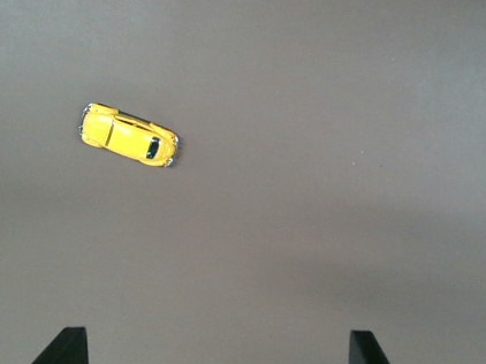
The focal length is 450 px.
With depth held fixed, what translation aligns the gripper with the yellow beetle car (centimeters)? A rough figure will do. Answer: 14 cm to the left / 7 cm up
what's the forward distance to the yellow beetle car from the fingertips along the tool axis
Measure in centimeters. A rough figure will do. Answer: 34 cm
